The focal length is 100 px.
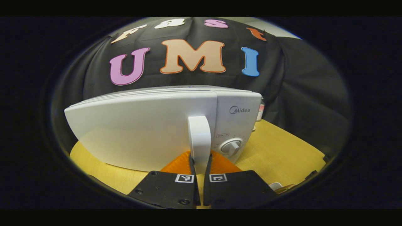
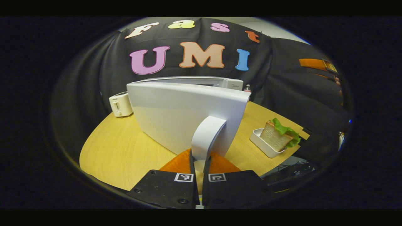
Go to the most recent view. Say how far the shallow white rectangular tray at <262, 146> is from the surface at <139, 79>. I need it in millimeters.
Straight-line distance, the shallow white rectangular tray at <262, 146> to the surface at <139, 79>: 816mm.

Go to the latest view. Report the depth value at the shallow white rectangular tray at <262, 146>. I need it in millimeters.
The shallow white rectangular tray at <262, 146> appears at a camera distance of 271mm.

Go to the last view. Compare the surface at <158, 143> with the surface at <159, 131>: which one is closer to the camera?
In the comparison between the surface at <158, 143> and the surface at <159, 131>, the closer to the camera is the surface at <159, 131>.

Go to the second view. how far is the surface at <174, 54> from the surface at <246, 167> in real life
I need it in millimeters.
The Euclidean distance from the surface at <246, 167> to the surface at <174, 54> measures 788mm.

